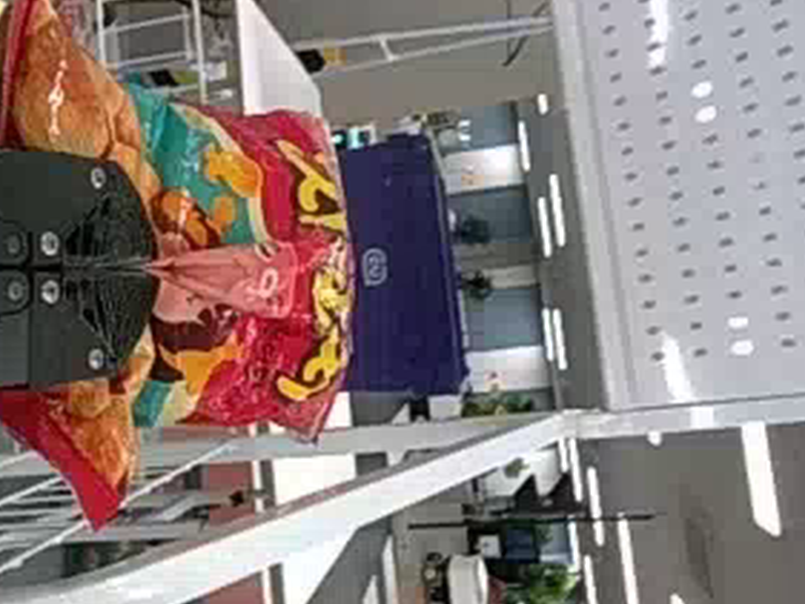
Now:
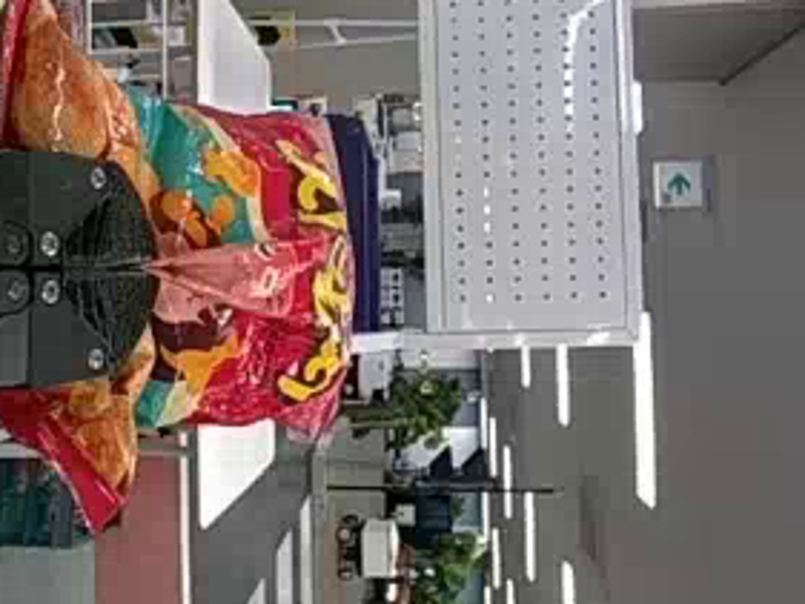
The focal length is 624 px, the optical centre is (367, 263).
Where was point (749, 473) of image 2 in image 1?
out of view
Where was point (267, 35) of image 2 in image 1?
[311, 60]
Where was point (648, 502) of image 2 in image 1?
[772, 531]
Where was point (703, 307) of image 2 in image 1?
out of view
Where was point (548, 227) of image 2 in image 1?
[778, 241]
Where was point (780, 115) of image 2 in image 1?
out of view
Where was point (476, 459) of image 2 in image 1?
[563, 486]
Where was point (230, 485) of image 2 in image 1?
[315, 561]
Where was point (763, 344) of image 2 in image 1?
out of view
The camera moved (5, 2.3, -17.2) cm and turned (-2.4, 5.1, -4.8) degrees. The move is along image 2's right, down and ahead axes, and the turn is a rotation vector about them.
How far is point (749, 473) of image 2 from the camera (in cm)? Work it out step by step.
Match in image 1: out of view, so can't triangulate
Depth ≈ 273.9 cm
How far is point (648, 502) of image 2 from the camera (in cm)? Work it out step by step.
Match in image 1: (772, 531)
Lens distortion: small
Without the rotation = (772, 531) rotated by (2.4, -5.1, 4.8) degrees = (670, 517)
Parallax in x = 670 − 648 = 22 px
Pixels from centre = 670 − 367 = 303 px
Depth = (focal length × move right − pixels from centre × move ahead) ÷ parallax = (624 × 5 − 303 × (-17.2)) ÷ 22 = (3120 − (-5211.6)) ÷ 22 = 8331.6 ÷ 22 = 378.7 cm
